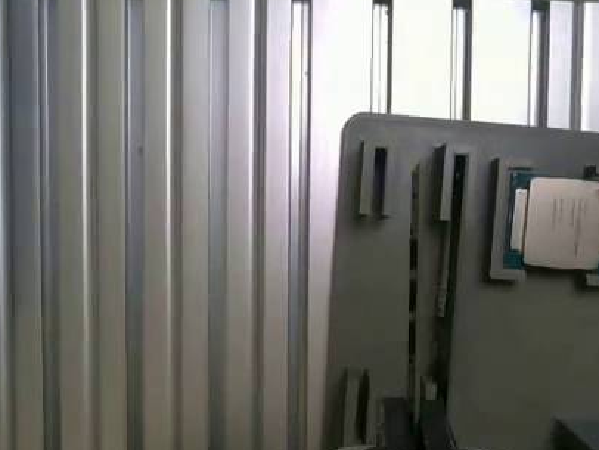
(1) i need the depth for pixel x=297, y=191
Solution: 11.2 in
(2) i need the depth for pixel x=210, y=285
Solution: 11.3 in
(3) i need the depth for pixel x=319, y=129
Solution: 11.2 in
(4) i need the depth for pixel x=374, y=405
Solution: 10.7 in
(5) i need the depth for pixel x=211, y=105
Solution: 11.3 in
